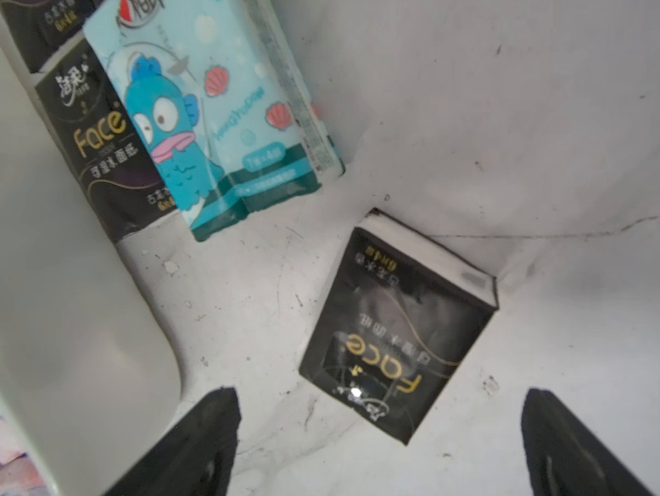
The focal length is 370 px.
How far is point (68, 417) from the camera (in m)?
0.138
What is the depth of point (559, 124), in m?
0.105
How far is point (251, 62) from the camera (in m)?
0.101
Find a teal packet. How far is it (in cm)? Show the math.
Location: (184, 36)
Edge pixels: (126, 110), (285, 40)
Size in pixels = sqrt((285 - 126)^2 + (110 - 40)^2) = 174 px
Real size ≈ 5.4 cm
Distance = focal length * real size / size in pixels = 370 * 5.4 / 174 = 11.5 cm
